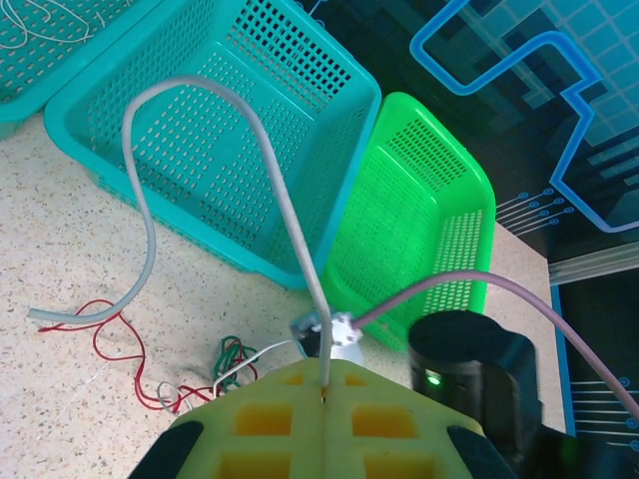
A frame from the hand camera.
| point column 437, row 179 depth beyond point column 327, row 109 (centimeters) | 10.9 |
